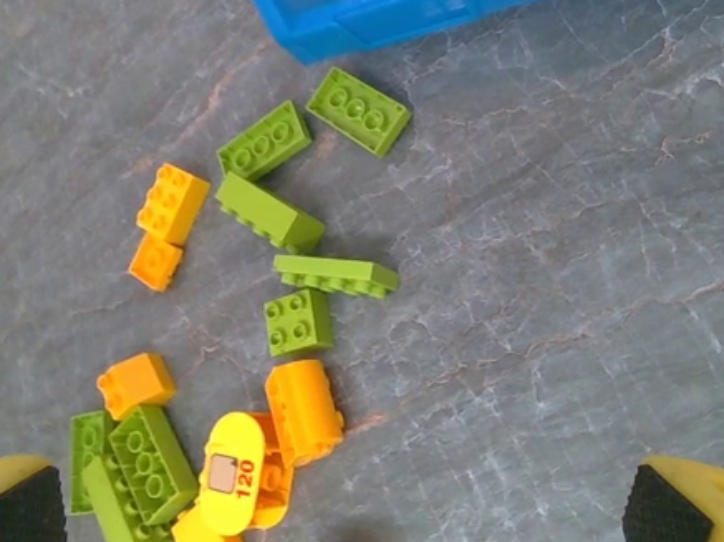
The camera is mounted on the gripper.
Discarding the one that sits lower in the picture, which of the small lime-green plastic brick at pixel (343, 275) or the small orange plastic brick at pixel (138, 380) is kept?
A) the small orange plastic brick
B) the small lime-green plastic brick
B) the small lime-green plastic brick
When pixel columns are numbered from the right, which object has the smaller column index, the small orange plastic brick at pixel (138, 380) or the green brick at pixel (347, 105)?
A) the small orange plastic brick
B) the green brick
B) the green brick
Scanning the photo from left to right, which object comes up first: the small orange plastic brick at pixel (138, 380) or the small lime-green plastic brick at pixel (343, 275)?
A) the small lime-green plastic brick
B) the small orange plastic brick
B) the small orange plastic brick
